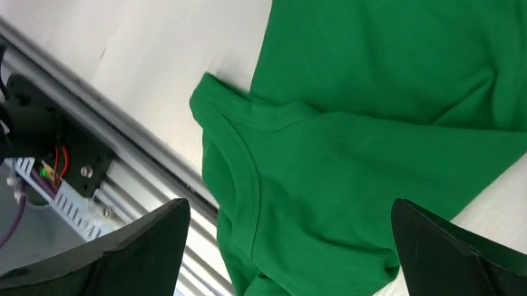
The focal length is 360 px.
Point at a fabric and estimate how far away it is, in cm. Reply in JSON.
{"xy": [402, 80], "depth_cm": 29.8}
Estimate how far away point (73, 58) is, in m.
0.436
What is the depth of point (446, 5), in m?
0.284
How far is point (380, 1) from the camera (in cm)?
30.0
